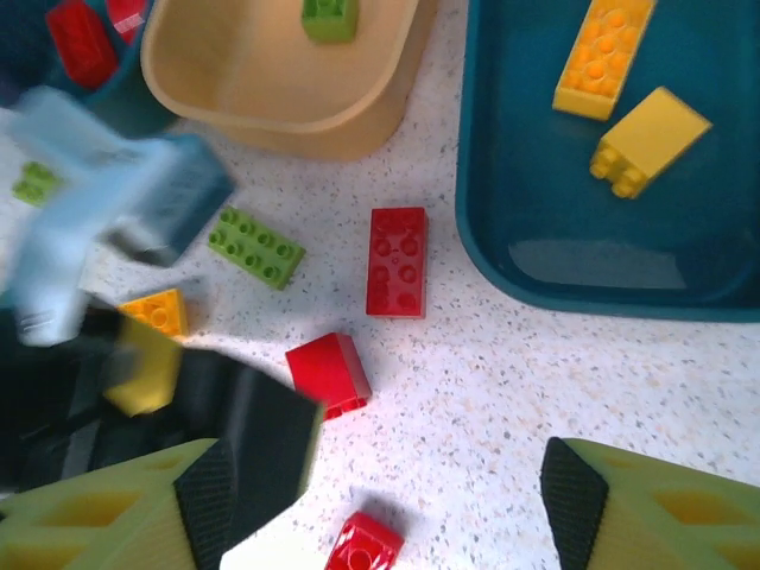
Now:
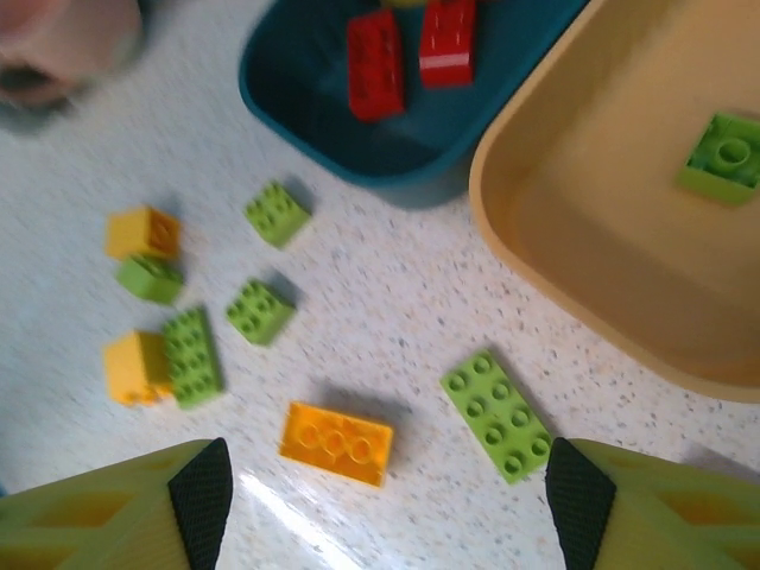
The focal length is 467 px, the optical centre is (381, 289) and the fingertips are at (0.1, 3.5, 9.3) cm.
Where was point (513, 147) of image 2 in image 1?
[183, 40]
